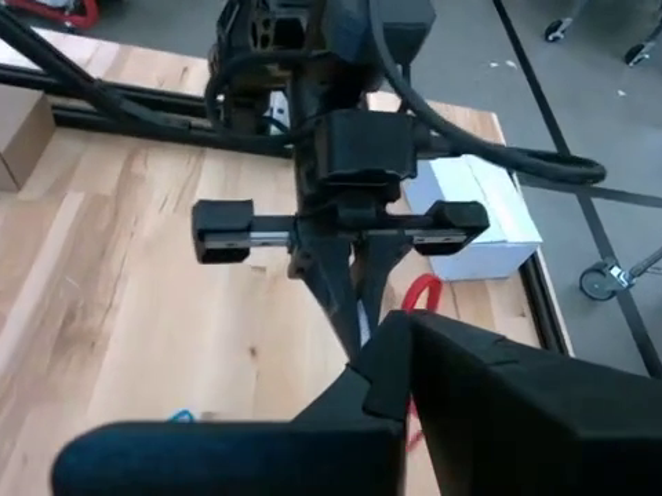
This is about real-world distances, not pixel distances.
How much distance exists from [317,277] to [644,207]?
211.3 centimetres

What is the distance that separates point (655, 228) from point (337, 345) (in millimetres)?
1913

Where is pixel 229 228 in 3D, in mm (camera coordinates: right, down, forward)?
(-54, -11, 246)

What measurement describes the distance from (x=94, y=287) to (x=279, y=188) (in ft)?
0.76

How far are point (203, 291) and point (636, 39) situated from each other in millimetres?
3626

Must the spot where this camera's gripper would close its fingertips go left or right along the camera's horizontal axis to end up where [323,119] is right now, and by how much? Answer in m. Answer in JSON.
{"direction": "left", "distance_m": 0.022}

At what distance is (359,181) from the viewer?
0.25m

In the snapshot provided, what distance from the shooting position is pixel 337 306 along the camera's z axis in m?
0.26

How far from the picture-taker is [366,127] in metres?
0.23

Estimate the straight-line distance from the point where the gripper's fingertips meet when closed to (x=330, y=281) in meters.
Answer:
0.15

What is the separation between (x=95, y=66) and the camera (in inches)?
24.71

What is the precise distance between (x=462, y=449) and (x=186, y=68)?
2.292 feet

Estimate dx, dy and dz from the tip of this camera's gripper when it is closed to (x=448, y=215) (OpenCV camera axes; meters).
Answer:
(0.056, -0.040, 0.170)

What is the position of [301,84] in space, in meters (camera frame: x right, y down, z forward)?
(-0.018, -0.104, 0.288)

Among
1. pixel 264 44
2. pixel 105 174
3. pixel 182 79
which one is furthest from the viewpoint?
pixel 182 79

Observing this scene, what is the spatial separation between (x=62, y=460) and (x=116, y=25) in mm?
2178

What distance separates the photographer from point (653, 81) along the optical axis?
261.9 cm

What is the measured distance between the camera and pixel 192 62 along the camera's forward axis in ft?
2.19

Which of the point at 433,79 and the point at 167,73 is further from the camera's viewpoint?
the point at 433,79

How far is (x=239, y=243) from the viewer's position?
0.874 ft

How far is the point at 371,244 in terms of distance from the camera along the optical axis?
0.861 ft

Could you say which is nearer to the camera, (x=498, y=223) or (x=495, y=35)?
(x=498, y=223)

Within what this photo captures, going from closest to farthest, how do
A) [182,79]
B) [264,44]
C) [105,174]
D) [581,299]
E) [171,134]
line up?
1. [264,44]
2. [105,174]
3. [171,134]
4. [182,79]
5. [581,299]

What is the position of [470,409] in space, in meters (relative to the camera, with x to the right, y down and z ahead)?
(0.020, 0.023, 0.063)

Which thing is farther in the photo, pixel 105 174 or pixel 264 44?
pixel 105 174

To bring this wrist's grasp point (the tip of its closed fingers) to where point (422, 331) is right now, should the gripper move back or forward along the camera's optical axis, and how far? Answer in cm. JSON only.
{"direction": "back", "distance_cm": 2.0}

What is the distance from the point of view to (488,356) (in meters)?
0.07
